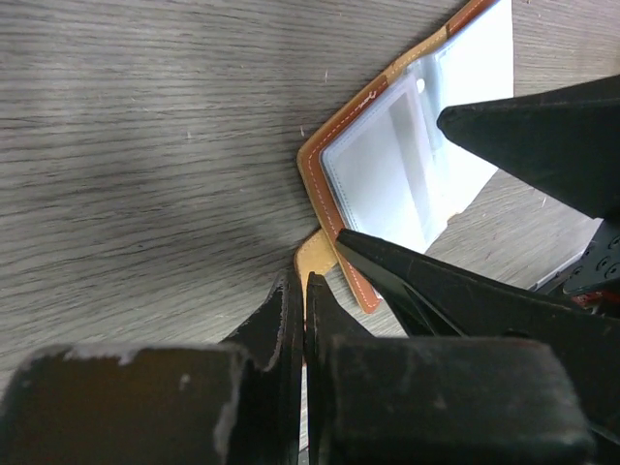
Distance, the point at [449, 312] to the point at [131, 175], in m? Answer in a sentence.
The direct distance between the point at [449, 312] and the point at [131, 175] works out to 0.097m.
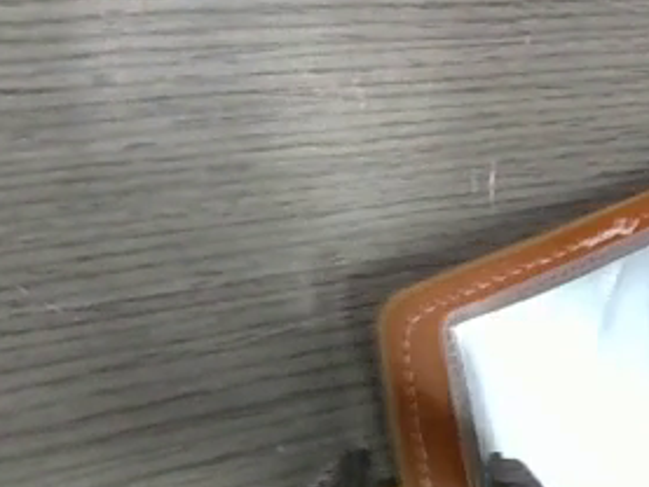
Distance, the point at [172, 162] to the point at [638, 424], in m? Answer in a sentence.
The direct distance between the point at [172, 162] and the point at [638, 424] works out to 0.096m.
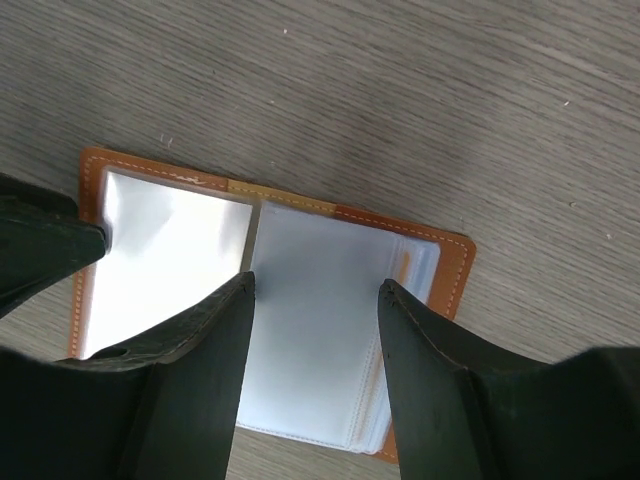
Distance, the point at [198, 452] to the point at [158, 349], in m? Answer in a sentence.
The direct distance between the point at [198, 452] and the point at [158, 349] works out to 0.026m.
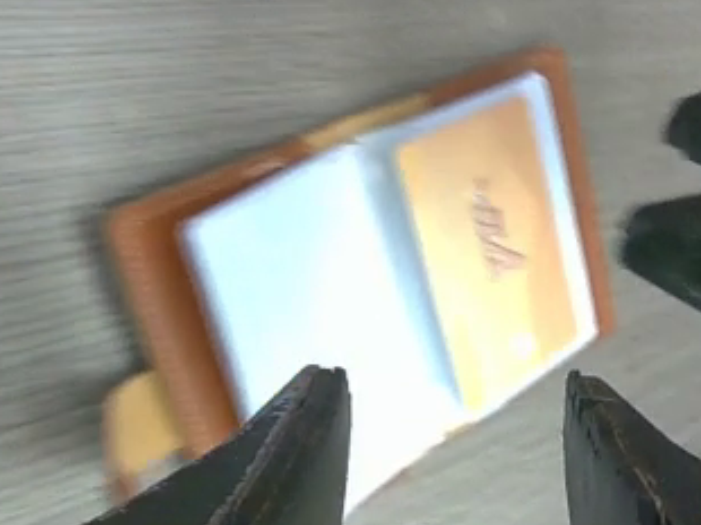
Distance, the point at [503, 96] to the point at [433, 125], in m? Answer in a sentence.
The direct distance between the point at [503, 96] and the point at [433, 125] works out to 0.028m.
